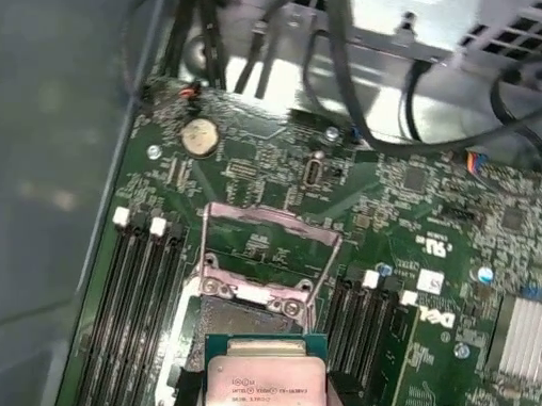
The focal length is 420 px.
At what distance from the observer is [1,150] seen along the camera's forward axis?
5.02 inches

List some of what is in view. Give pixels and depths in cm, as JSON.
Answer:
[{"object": "motherboard", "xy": [265, 179], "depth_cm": 24.1}, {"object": "open socket", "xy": [235, 311], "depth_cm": 22.9}, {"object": "cpu", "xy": [259, 405], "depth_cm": 14.7}]

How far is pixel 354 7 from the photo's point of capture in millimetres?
165

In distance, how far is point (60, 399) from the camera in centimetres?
22.4

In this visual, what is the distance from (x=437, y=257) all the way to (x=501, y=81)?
0.379 ft

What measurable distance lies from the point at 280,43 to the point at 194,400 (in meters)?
0.211

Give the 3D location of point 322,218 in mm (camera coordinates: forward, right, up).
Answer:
(240, 29, -9)

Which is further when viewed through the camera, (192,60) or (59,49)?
(192,60)

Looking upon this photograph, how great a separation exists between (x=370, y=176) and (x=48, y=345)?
19.5cm

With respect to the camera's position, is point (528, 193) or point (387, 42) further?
point (528, 193)

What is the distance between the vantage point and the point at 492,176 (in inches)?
9.69

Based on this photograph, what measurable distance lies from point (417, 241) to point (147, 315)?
15.7 cm

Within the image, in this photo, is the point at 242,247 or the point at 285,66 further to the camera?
the point at 285,66

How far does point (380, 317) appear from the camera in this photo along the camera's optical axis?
0.233m

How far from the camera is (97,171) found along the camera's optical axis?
21.2 centimetres

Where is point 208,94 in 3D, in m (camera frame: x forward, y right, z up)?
(0.244, -0.036, 0.062)

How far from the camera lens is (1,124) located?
122mm

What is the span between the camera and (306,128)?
24.5 centimetres
